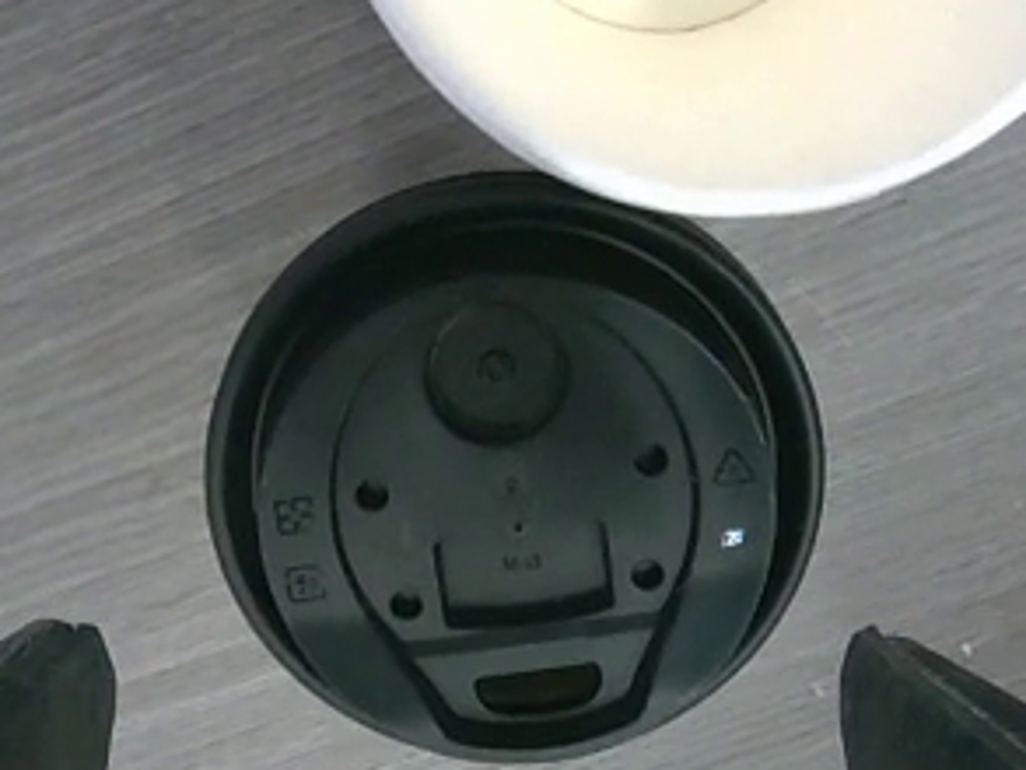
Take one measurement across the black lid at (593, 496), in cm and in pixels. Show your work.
Actual size ≈ 8.6 cm
Opposite edges: (226, 380), (804, 563)
Apparent size = √((804 − 226)² + (563 − 380)²) = 606 px
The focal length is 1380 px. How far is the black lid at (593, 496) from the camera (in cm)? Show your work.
Depth = focal length × actual size ÷ apparent size = 1380 × 8.6 ÷ 606 = 19.6 cm
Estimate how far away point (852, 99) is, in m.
0.155
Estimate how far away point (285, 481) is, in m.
0.184
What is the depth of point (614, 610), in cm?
19.2
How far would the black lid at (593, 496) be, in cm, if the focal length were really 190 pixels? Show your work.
Depth = focal length × actual size ÷ apparent size = 190 × 8.6 ÷ 606 = 2.7 cm
